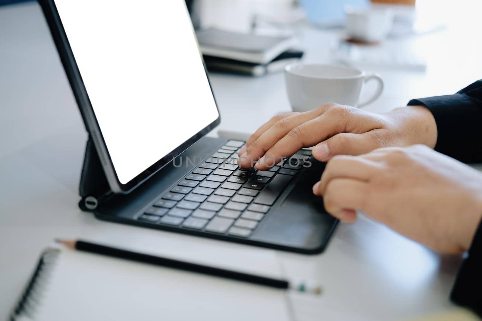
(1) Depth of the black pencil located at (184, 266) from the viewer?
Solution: About 40.1 cm from the camera.
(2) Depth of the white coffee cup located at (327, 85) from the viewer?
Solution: About 60.9 cm from the camera.
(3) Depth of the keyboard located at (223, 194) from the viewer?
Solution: About 47.3 cm from the camera.
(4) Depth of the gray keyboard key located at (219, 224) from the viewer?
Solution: About 43.4 cm from the camera.
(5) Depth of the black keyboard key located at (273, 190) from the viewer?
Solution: About 48.1 cm from the camera.
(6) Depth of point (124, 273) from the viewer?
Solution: About 40.5 cm from the camera.
